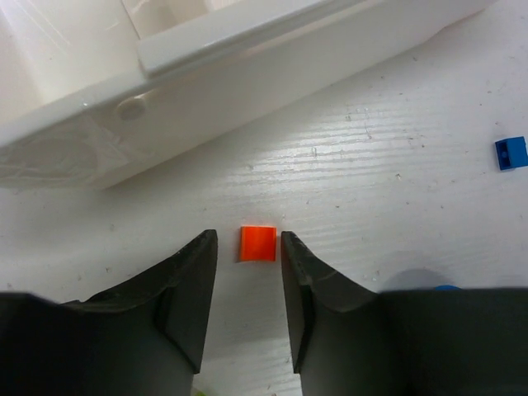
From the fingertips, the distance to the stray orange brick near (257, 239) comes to 0.3 cm.
